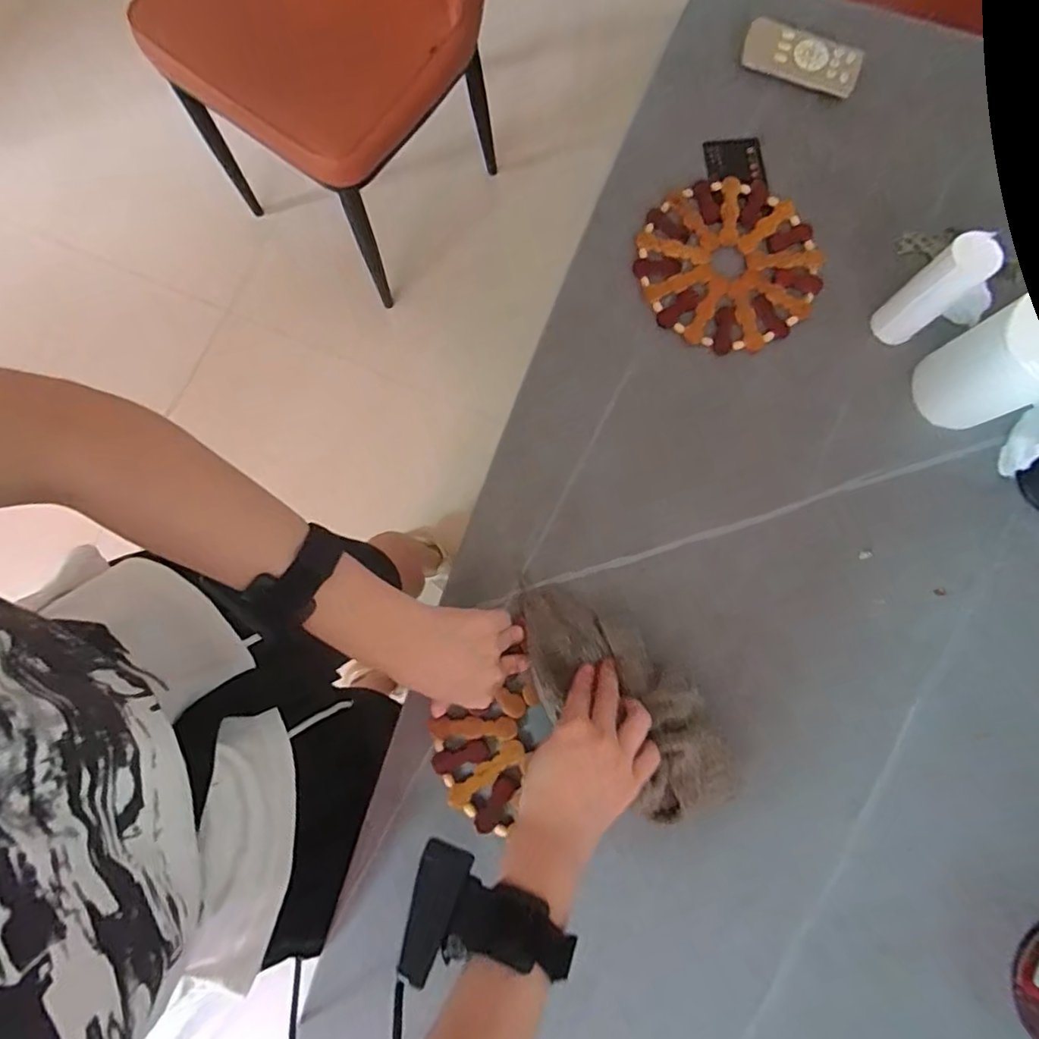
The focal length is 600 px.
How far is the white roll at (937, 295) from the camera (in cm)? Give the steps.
Opposite edges: (877, 339), (995, 233)
Real size across the view ~ 12.3 cm
Size in pixels = sqrt((995 - 877)**2 + (339 - 233)**2) = 159 px
Depth = focal length * real size / size in pixels = 600 * 12.3 / 159 = 46.4 cm
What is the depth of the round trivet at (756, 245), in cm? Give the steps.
Opposite edges: (632, 266), (823, 266)
Real size across the view ~ 16.6 cm
Size in pixels = 823 - 632 = 191 px
Depth = focal length * real size / size in pixels = 600 * 16.6 / 191 = 52.1 cm
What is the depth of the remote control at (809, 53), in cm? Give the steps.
Opposite edges: (743, 39), (859, 77)
Real size across the view ~ 11.0 cm
Size in pixels = sqrt((859 - 743)**2 + (77 - 39)**2) = 122 px
Depth = focal length * real size / size in pixels = 600 * 11.0 / 122 = 54.1 cm
